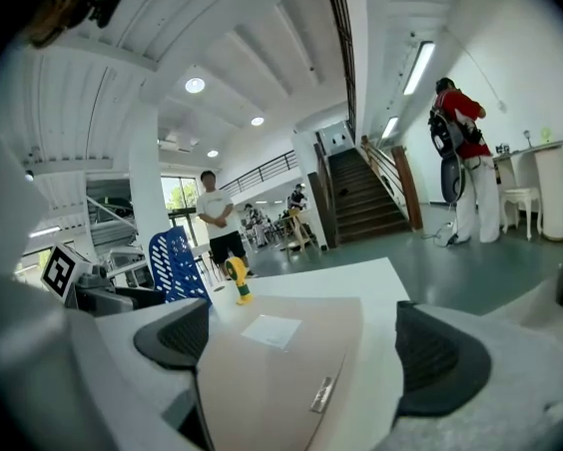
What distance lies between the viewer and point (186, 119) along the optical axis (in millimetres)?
5036

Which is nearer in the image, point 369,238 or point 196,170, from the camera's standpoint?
point 369,238

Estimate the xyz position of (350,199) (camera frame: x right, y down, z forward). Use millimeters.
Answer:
(1578, -616, 3198)

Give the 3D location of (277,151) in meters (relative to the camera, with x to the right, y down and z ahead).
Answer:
(-0.272, -3.663, 7.031)

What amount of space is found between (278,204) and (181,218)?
510.5 cm

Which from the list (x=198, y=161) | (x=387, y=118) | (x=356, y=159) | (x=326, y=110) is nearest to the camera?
(x=387, y=118)

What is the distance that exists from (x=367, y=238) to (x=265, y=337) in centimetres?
251.6

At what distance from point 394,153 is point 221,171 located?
8.809 m

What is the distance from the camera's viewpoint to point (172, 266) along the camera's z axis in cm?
46.0

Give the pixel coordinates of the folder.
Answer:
(278, 392)

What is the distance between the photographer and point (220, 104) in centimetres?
517.4

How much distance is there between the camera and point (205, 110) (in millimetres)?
5104

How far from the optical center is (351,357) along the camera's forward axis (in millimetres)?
121

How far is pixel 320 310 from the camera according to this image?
224mm

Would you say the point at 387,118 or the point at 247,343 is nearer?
the point at 247,343

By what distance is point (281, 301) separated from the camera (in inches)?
11.66

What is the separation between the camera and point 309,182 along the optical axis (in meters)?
2.419

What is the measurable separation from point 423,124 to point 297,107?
5.726 m
